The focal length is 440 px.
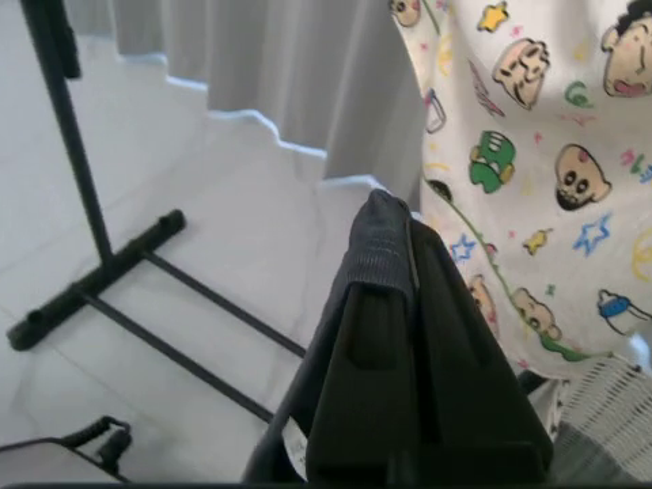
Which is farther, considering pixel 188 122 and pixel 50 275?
pixel 188 122

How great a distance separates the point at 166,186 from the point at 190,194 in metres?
0.06

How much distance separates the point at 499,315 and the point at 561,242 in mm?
74

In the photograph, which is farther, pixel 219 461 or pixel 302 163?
pixel 302 163

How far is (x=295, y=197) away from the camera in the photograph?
118.4 centimetres

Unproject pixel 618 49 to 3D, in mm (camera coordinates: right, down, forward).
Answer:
(142, -95, 202)

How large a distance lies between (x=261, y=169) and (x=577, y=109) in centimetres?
104.1

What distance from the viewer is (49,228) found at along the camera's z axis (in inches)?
38.45

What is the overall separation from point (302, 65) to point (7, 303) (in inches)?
32.45

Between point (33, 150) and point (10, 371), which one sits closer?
point (10, 371)

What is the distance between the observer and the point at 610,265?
0.774ft

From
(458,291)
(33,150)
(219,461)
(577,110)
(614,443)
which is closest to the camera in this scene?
(458,291)

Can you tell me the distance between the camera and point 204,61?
1.33 m

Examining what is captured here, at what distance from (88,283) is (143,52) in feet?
2.85

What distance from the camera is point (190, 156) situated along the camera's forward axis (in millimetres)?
1204

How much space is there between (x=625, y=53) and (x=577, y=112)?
52 millimetres

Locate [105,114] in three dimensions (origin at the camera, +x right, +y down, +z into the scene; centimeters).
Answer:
(-59.3, -35.0, 123.8)

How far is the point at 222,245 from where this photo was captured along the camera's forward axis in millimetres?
1040

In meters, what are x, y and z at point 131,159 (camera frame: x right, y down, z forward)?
(-0.489, -0.214, 1.153)

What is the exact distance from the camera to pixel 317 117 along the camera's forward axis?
122.6 cm

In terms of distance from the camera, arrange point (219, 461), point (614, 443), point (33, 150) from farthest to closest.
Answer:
point (33, 150) → point (219, 461) → point (614, 443)

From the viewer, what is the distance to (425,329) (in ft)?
0.28

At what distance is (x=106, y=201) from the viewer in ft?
3.46
